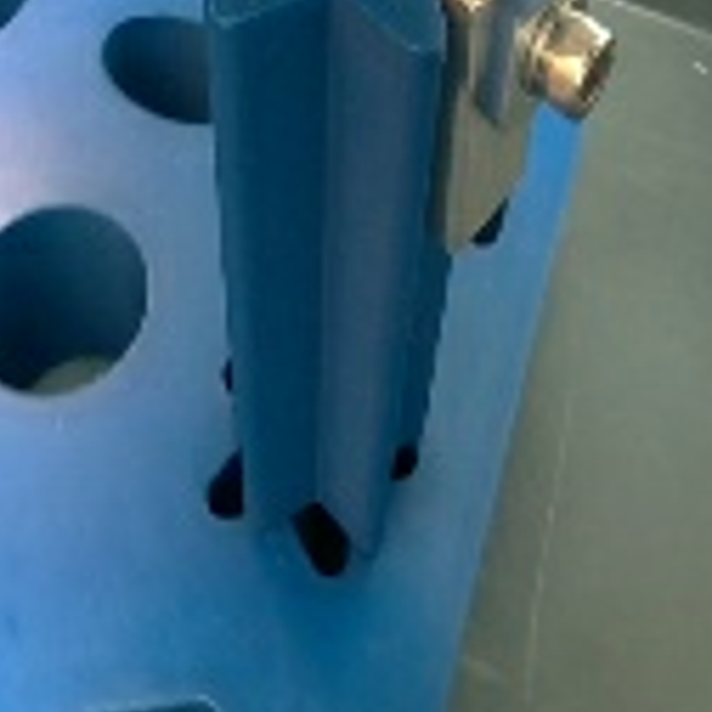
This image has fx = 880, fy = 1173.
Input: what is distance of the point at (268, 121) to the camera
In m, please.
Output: approximately 0.114 meters
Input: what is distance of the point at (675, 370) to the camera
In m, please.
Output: approximately 0.278 meters
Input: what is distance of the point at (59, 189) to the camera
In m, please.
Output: approximately 0.219 meters
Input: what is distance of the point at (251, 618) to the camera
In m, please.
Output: approximately 0.176 meters
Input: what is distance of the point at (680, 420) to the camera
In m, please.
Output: approximately 0.270 meters
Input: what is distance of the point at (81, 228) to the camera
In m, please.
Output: approximately 0.221 meters
